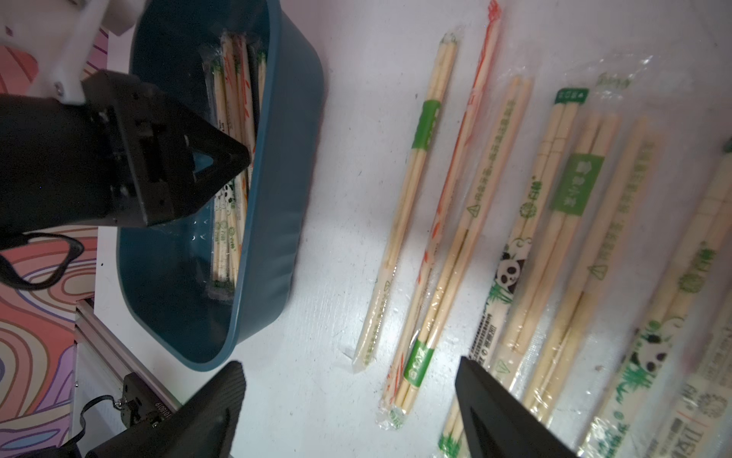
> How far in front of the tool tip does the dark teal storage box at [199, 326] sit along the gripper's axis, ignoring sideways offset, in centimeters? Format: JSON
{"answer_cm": 9.5}
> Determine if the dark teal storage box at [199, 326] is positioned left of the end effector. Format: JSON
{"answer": true}
